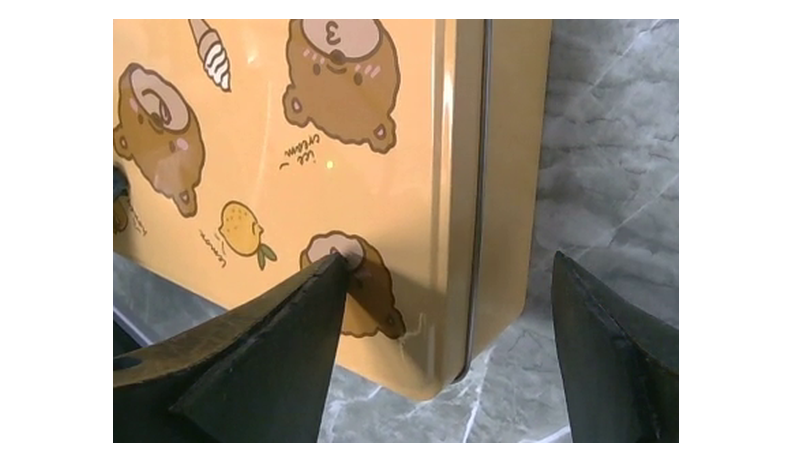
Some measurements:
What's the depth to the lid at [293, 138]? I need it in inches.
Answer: 5.9
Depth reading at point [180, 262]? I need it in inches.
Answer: 8.3
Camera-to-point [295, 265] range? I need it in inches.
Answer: 6.6
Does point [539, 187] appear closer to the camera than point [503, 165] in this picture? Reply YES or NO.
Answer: NO
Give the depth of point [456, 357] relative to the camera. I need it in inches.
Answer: 5.8
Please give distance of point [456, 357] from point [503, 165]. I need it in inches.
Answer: 2.1
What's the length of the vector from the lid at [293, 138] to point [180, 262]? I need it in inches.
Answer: 3.5
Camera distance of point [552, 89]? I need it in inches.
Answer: 6.0
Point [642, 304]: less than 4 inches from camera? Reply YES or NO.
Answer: NO
